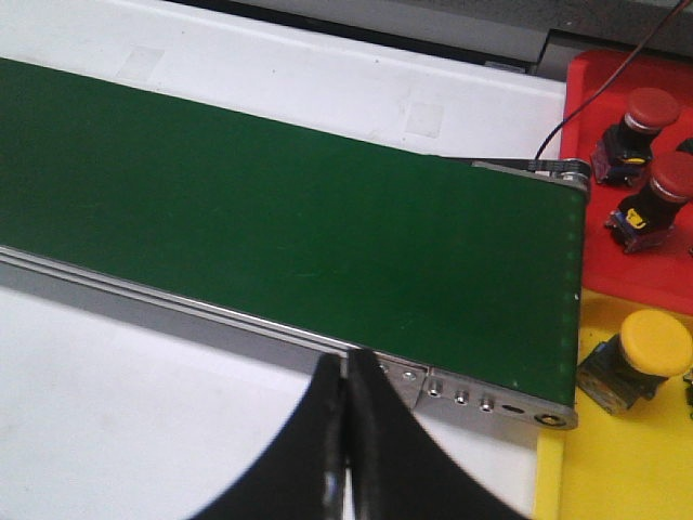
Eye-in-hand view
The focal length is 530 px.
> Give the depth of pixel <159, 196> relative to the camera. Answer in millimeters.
Approx. 347 millimeters.
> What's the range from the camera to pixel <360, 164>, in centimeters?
Approx. 36.5 centimeters.
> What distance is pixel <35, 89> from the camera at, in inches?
Approx. 15.8 inches.
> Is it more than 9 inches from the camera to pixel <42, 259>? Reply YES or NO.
YES.
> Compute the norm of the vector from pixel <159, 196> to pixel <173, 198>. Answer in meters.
Approx. 0.009 meters.
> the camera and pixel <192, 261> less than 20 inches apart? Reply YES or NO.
YES.
